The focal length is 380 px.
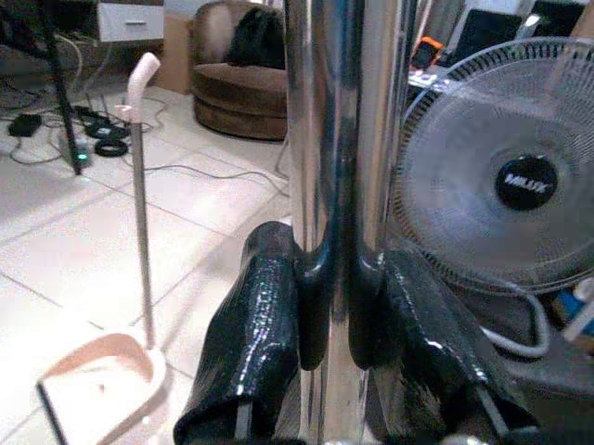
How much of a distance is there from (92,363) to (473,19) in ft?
4.329

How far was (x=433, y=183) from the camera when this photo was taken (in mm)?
734

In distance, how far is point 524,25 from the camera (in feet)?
3.353

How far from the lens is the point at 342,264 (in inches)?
2.76

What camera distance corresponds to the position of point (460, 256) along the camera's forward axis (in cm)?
75.0

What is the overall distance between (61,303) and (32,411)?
11.79 inches

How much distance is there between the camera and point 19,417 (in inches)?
30.41

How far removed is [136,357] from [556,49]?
1.041m

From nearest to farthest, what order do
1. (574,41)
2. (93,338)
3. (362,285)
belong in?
(362,285) → (574,41) → (93,338)

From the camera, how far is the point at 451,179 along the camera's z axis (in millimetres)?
719

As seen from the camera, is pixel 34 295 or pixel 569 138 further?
pixel 34 295

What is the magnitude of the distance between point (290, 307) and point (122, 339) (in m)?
0.952

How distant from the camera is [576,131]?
2.119ft

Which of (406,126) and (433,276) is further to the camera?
(406,126)

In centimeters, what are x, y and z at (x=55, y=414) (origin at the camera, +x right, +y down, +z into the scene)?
(-50.1, 40.5, 78.0)

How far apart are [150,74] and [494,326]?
81.0cm

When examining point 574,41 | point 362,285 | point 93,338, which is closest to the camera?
point 362,285

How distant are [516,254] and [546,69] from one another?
1.084 ft

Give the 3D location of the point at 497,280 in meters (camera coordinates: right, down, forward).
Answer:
(0.400, 0.122, 0.749)

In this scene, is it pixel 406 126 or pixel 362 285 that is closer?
pixel 362 285

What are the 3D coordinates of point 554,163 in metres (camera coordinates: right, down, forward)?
(0.445, -0.096, 0.647)

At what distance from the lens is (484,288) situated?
30.40 inches

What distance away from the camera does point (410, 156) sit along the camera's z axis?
0.747 metres
